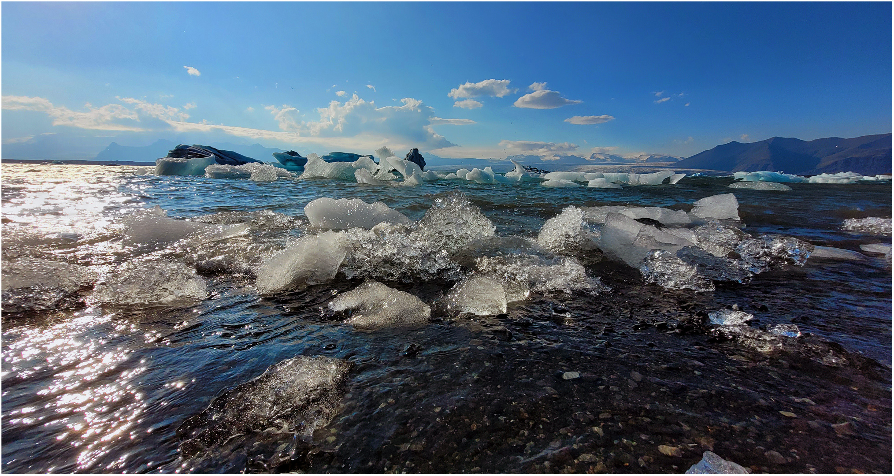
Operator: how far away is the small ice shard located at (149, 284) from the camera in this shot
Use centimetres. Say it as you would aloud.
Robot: one hundred seventy-nine centimetres
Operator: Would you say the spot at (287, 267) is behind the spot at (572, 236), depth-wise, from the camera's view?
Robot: no
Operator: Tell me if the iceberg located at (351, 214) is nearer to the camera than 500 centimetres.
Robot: yes
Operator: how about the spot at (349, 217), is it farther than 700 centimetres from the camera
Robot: no
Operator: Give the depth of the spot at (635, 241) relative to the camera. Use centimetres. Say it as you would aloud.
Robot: two hundred forty centimetres
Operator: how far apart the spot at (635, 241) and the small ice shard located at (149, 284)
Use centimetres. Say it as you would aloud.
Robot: two hundred fifty-seven centimetres
